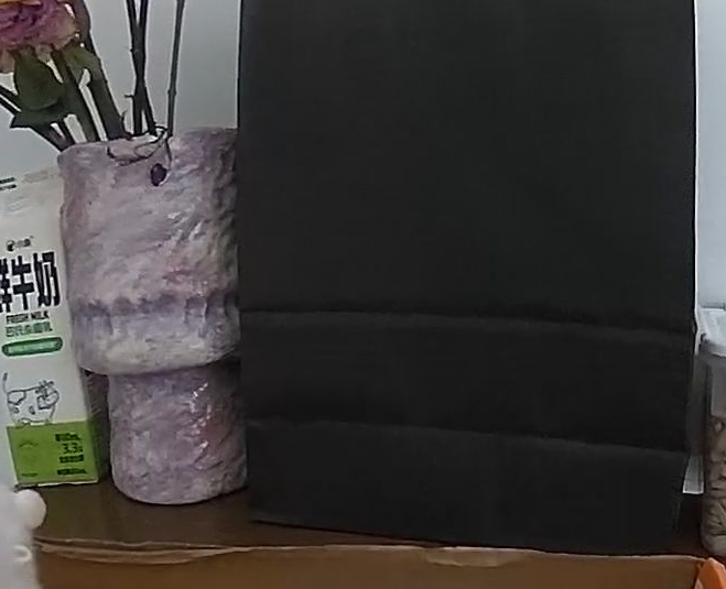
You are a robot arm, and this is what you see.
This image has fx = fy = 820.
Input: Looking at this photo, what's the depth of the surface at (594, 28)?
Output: 38.3 centimetres
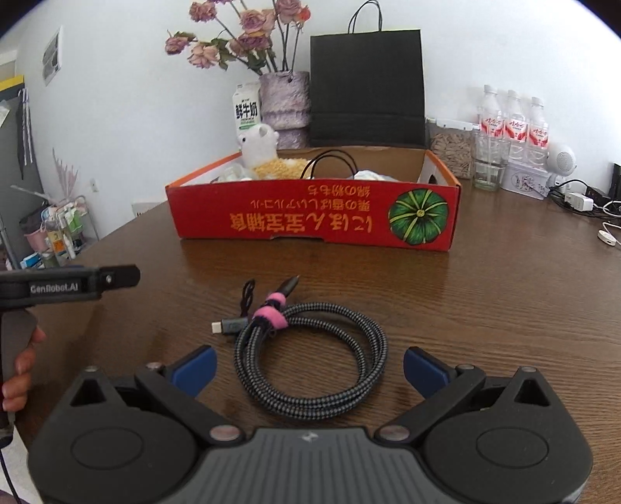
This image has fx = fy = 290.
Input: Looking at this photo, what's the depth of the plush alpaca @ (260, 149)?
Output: 40.6 centimetres
